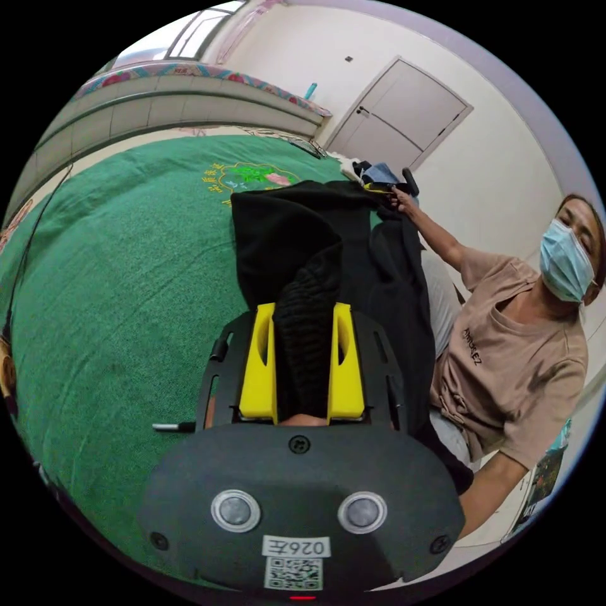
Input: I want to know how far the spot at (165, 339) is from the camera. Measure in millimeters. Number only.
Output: 120
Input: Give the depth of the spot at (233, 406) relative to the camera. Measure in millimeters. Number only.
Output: 62
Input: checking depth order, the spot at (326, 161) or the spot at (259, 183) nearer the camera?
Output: spot at (259, 183)
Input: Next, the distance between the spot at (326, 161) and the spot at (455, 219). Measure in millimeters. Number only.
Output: 2237
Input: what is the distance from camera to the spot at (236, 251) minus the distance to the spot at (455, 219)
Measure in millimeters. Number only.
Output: -1517
